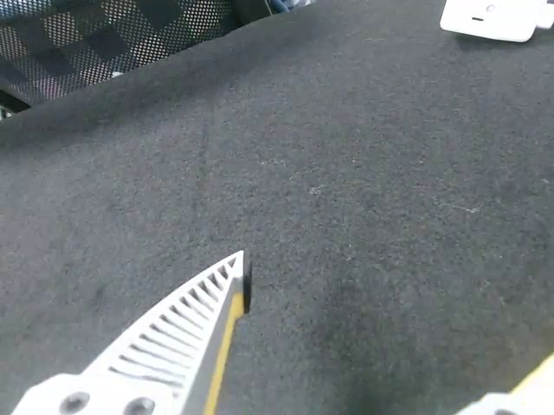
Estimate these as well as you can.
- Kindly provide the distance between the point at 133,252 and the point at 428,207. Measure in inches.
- 6.0 inches
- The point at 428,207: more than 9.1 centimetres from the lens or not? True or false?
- True
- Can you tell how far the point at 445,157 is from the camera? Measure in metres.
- 0.187 metres
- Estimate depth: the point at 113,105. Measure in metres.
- 0.351 metres
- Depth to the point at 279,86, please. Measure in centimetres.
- 27.9 centimetres
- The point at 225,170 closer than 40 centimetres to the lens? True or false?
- True
